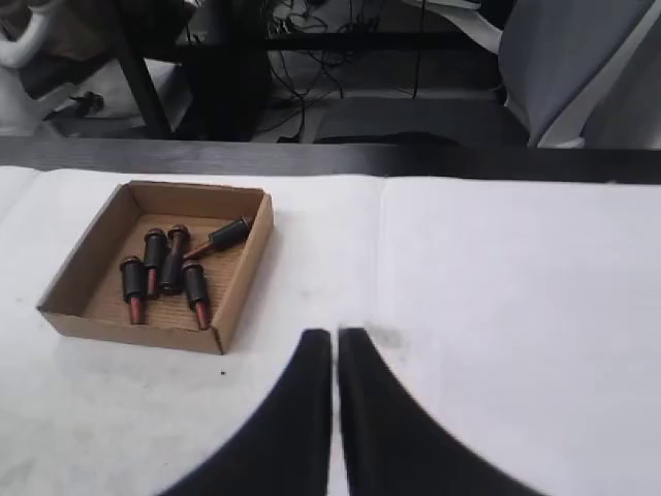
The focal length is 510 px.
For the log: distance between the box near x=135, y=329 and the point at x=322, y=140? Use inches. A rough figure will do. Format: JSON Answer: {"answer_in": 30}
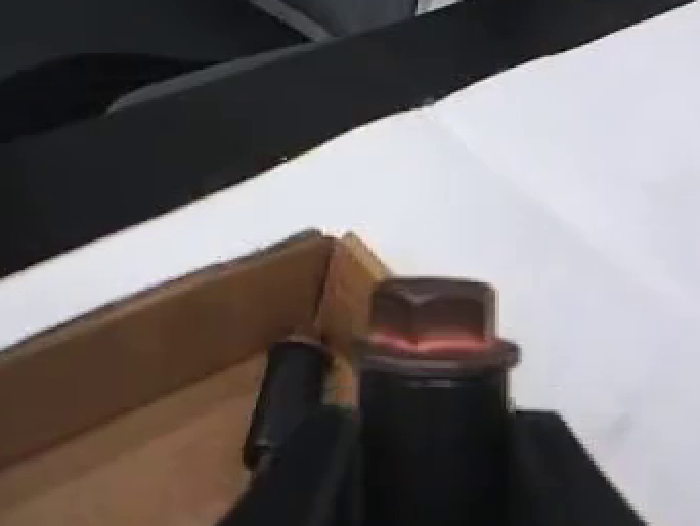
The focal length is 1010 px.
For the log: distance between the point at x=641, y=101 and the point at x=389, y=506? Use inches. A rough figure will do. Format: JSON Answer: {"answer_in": 15}
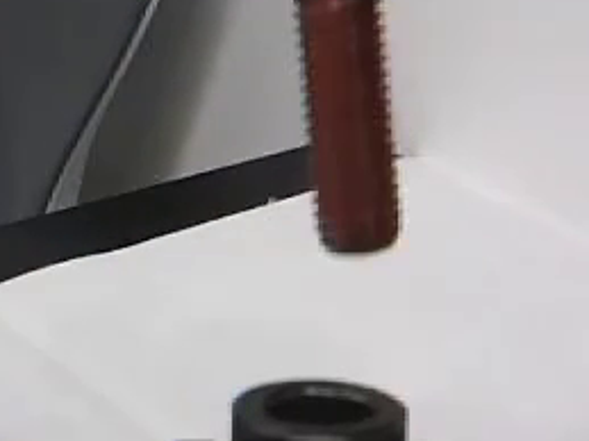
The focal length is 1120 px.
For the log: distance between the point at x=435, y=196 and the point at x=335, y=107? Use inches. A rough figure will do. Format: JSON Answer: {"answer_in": 27}
